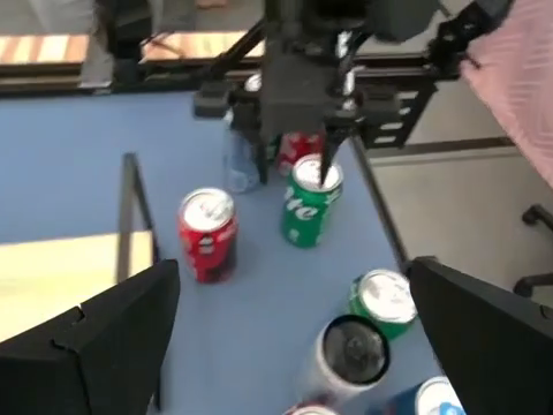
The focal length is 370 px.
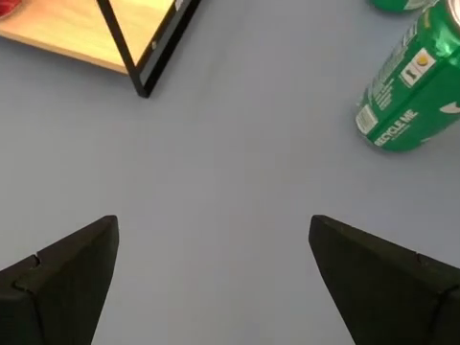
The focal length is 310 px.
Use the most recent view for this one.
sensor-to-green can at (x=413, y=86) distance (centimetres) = 19.7
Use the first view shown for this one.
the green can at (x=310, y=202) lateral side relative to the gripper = right
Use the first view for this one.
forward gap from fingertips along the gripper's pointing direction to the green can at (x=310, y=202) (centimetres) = 31.5
